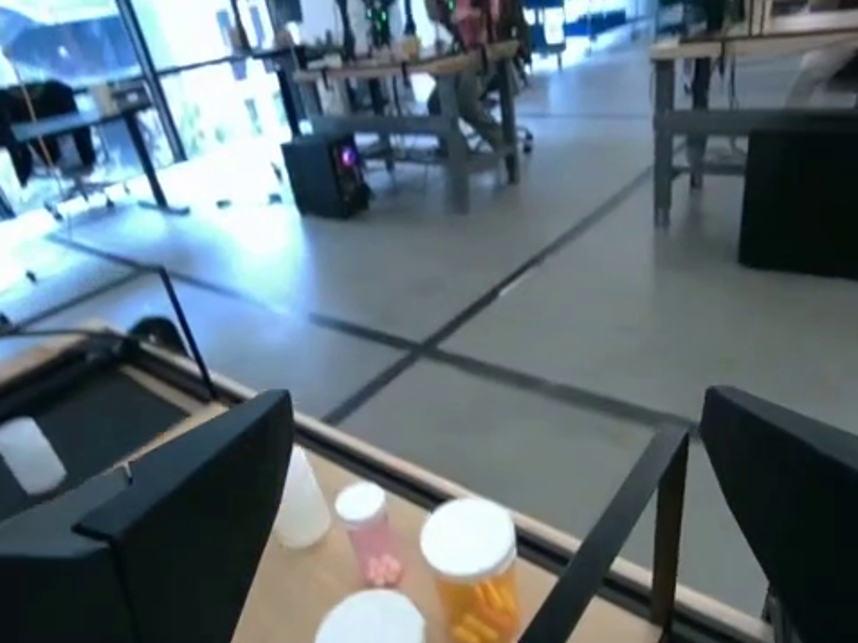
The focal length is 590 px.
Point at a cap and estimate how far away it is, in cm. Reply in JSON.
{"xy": [469, 530], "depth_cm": 29.5}
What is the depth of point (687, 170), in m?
3.18
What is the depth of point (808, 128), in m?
2.32
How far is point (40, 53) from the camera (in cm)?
390.3
